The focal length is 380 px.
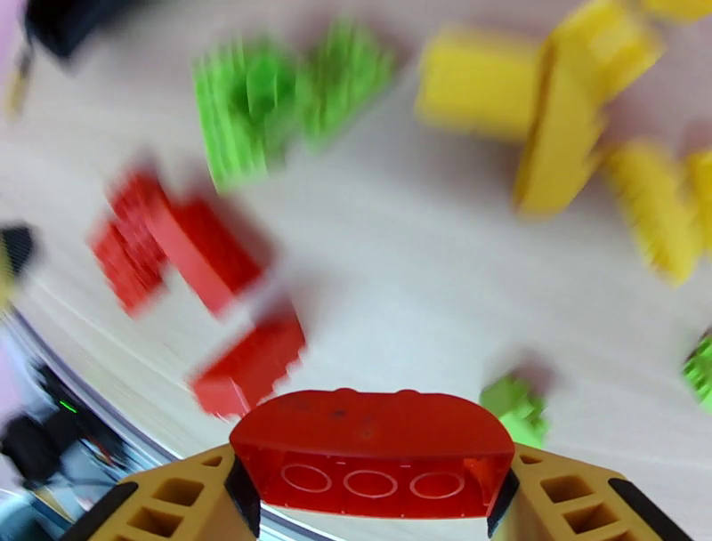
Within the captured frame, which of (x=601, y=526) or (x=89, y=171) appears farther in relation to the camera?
(x=89, y=171)

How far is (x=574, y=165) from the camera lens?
11.2cm

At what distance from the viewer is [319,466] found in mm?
75

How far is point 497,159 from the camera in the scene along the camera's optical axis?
0.147 metres

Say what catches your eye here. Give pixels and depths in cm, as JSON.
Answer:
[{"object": "red lego", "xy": [375, 452], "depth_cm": 6.8}]

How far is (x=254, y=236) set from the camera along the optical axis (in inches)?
7.40

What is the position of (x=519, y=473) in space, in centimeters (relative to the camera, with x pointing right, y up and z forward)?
(3.4, -4.3, 7.0)

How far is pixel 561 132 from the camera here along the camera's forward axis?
0.358 feet

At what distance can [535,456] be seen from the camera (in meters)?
0.076

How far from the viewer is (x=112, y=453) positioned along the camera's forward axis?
327 mm

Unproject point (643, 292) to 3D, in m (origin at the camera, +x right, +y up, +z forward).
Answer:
(0.135, -0.006, 0.146)

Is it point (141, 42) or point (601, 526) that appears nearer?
point (601, 526)

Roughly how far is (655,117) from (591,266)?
0.266 ft

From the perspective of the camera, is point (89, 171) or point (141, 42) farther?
point (89, 171)

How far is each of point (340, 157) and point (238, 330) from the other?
0.384 feet

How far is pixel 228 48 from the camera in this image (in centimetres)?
15.6

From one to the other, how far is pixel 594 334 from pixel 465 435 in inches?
4.98

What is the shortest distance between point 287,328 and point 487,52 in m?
0.156
